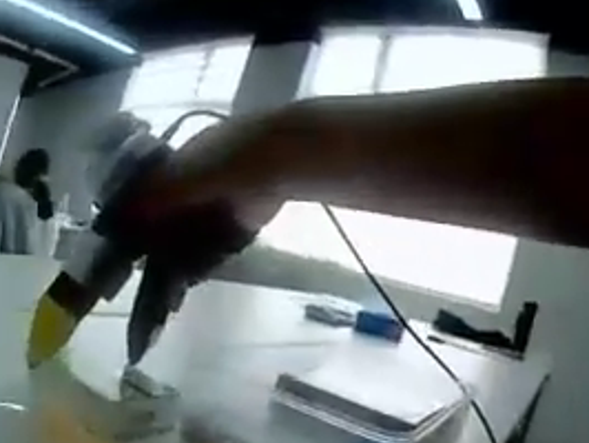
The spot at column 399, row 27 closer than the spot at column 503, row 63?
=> No
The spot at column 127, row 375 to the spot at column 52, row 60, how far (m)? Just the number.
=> 5.81
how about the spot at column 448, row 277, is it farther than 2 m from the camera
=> Yes
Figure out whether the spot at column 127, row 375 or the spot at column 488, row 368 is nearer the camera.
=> spot at column 127, row 375
